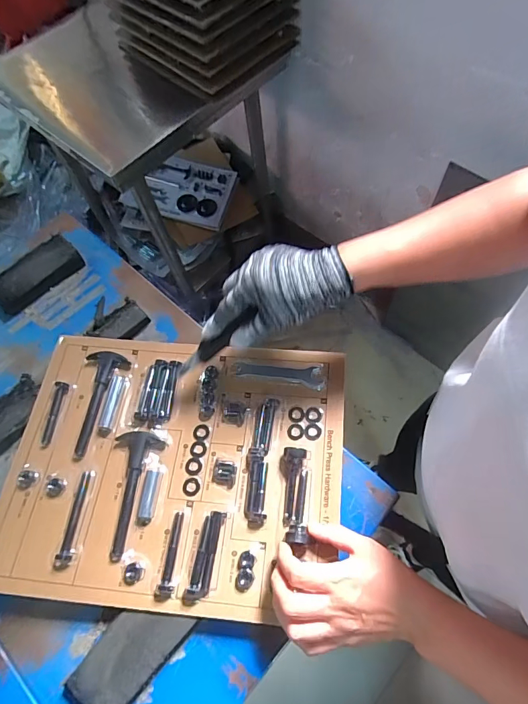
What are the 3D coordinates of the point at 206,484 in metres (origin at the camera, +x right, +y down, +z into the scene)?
(-0.066, 0.153, 0.454)

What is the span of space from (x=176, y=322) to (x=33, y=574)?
1.132 feet

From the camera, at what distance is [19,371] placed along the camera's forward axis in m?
0.57

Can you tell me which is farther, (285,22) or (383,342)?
(383,342)

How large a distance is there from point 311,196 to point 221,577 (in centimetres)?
140.7

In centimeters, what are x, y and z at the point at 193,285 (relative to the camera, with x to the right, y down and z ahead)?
(-26.4, -25.1, 155.9)

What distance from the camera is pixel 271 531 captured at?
0.43 metres

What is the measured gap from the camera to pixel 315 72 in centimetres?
119.5

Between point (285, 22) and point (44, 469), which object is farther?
point (285, 22)

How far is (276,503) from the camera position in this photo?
43.9cm

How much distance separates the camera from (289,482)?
43.6 cm

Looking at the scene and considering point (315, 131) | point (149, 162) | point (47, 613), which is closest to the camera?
point (47, 613)

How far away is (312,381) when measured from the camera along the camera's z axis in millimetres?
494

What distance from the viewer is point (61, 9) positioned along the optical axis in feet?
6.78

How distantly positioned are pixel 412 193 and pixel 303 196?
19.87 inches

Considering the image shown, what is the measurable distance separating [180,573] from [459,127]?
46.49 inches

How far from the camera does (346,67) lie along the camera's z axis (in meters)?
1.12

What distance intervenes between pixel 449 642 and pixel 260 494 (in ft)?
0.72

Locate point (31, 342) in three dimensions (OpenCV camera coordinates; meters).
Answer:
(-0.332, -0.012, 0.591)

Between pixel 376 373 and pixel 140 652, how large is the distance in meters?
1.30

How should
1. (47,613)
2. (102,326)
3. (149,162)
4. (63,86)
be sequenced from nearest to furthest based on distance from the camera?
1. (47,613)
2. (102,326)
3. (149,162)
4. (63,86)

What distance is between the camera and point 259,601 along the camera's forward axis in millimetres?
396

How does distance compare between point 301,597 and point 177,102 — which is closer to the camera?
point 301,597
